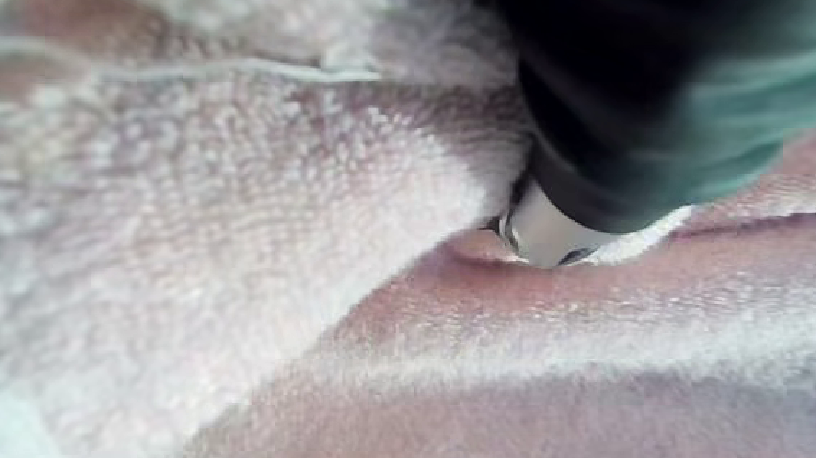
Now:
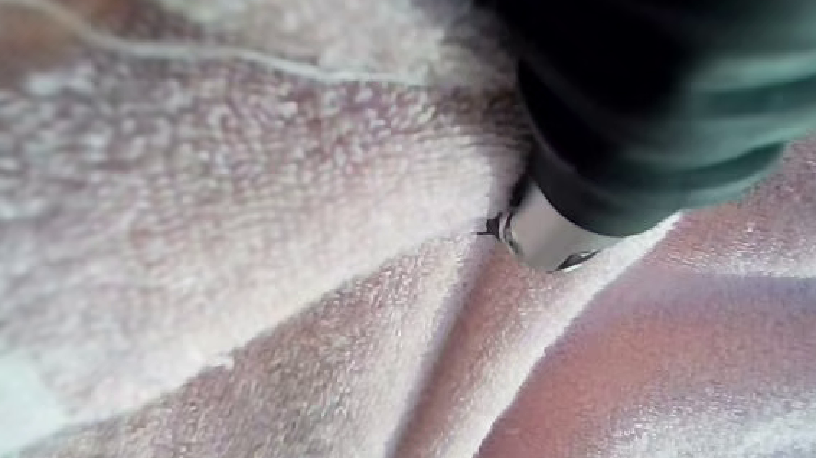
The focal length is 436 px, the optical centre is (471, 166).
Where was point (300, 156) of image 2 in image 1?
moved
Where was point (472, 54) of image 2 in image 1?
moved
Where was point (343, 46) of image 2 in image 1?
moved
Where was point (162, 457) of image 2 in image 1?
out of view
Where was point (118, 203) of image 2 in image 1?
moved
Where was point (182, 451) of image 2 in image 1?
out of view
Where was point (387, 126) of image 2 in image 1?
moved
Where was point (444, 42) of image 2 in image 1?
moved
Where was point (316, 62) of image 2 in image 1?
moved
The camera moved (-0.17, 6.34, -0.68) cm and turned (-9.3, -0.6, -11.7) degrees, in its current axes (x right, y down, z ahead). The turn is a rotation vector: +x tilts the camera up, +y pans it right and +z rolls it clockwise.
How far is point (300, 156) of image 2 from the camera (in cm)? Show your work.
Match in image 1: it moved, so can't triangulate
Depth: about 7.7 cm
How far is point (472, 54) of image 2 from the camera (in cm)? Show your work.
Match in image 1: it moved, so can't triangulate
Depth: about 8.2 cm
